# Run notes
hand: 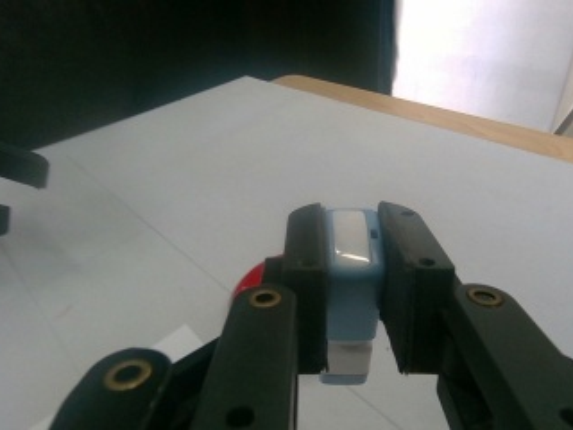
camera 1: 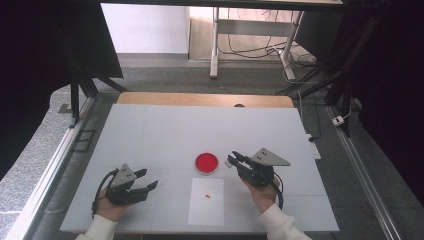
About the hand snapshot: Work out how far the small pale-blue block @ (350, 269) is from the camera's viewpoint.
The camera is 86mm from the small pale-blue block @ (350, 269).

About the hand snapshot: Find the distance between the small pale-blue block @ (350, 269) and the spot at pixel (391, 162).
That's roughly 304mm.

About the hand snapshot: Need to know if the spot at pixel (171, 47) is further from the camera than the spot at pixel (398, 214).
Yes.

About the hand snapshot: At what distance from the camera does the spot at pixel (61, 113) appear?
Around 1128mm.

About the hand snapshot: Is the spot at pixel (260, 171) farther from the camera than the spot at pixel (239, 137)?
No.

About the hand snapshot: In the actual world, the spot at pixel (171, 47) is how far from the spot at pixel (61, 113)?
The distance is about 370mm.

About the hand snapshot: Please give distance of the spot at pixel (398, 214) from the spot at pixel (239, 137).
It's about 376mm.

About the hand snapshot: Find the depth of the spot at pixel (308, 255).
It's about 78mm away.

